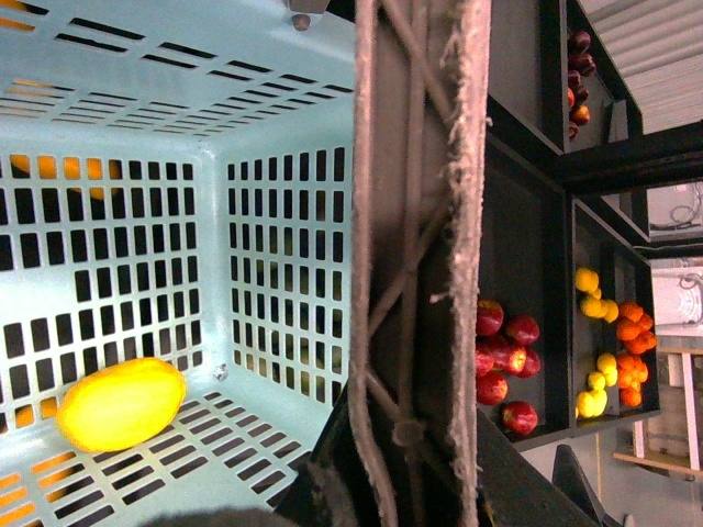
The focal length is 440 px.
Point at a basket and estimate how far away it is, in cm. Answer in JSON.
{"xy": [276, 273], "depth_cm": 32.7}
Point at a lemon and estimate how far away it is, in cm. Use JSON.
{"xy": [122, 405], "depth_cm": 28.7}
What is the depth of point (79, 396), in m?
0.280
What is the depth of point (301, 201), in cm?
30.2
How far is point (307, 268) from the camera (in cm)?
30.8
